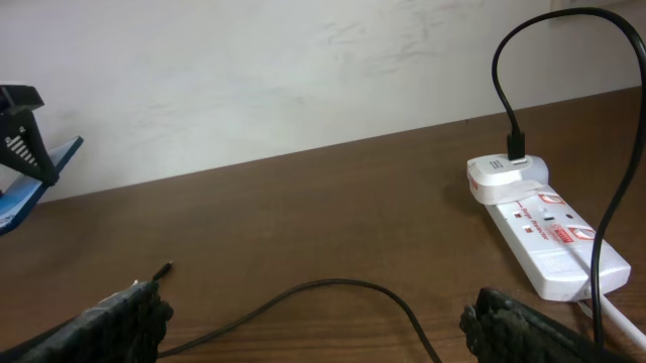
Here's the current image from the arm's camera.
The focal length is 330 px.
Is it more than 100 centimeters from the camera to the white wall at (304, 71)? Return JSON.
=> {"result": false}
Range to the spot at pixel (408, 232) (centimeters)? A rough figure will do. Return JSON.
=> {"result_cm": 37}
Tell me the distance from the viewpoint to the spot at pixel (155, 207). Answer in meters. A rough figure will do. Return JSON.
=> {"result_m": 0.58}
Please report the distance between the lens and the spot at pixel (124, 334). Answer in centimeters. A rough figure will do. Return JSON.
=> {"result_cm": 8}
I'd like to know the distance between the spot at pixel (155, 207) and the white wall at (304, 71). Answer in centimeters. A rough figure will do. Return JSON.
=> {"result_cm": 36}
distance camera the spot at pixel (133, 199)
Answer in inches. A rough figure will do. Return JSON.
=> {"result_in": 25}
